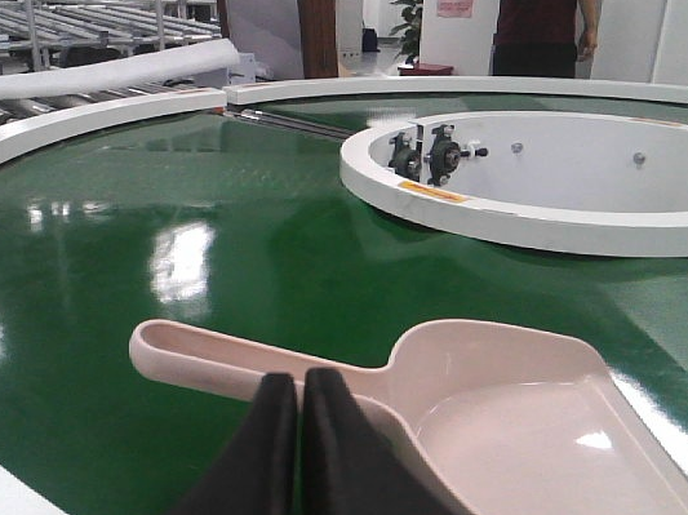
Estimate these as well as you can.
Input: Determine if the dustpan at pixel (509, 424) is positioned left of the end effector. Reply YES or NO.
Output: NO
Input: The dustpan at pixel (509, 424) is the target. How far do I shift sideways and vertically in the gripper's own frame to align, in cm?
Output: Move 12.7 centimetres to the right and 16.1 centimetres down.
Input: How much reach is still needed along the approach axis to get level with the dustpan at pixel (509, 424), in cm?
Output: 21.2 centimetres ahead.
